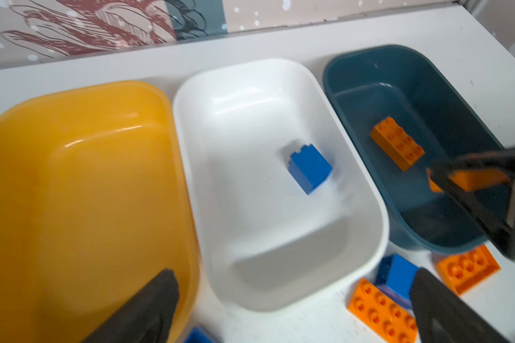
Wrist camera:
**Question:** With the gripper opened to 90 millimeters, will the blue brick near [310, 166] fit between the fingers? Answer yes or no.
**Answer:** yes

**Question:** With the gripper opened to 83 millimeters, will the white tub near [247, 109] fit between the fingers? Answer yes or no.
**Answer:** no

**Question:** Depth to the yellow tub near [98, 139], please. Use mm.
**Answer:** 289 millimeters

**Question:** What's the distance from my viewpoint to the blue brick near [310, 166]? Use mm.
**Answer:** 271 millimeters

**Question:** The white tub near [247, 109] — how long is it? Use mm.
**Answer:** 246 millimeters

